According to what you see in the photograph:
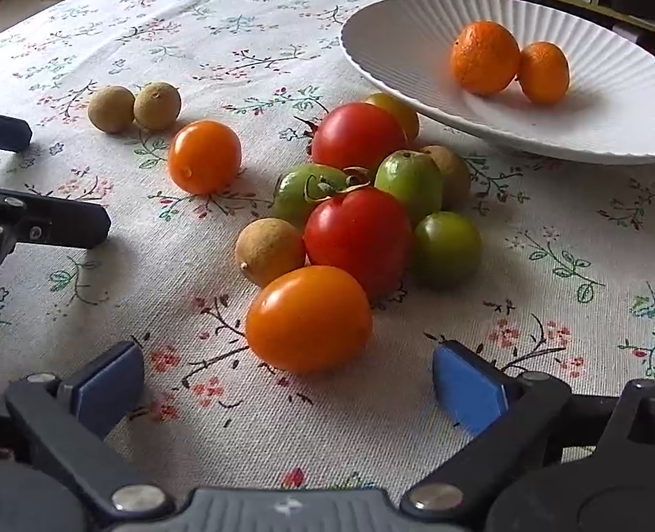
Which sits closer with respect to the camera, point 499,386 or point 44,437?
point 44,437

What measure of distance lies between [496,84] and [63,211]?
0.227 meters

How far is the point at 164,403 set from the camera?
0.146 m

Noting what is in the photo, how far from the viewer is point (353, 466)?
13.4 cm

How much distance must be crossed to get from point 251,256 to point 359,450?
2.88 inches

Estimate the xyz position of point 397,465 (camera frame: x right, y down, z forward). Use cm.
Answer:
(2.0, 5.6, 13.4)

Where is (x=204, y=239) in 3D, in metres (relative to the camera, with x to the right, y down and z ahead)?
(-0.047, -0.010, 0.192)

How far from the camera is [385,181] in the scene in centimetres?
18.6

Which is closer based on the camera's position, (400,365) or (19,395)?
(19,395)

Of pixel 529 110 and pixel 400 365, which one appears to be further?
pixel 529 110

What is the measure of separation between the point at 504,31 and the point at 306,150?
13.5 centimetres

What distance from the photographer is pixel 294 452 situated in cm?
13.7

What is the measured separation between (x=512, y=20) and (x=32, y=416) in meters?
0.355

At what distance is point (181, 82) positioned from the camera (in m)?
0.284

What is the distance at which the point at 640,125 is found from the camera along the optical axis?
8.92 inches

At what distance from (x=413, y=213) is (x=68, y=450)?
14.5cm

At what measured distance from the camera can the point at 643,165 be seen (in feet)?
0.784

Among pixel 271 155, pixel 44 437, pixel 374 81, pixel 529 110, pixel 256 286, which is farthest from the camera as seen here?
pixel 529 110

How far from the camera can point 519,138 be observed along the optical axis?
6.89 inches

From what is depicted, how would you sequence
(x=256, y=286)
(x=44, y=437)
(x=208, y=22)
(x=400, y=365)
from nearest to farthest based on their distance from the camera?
1. (x=44, y=437)
2. (x=400, y=365)
3. (x=256, y=286)
4. (x=208, y=22)

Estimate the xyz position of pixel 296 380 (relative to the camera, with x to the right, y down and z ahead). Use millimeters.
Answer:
(-9, 36, 154)

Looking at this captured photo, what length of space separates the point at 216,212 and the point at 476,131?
4.28 inches

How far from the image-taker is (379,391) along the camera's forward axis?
152 mm
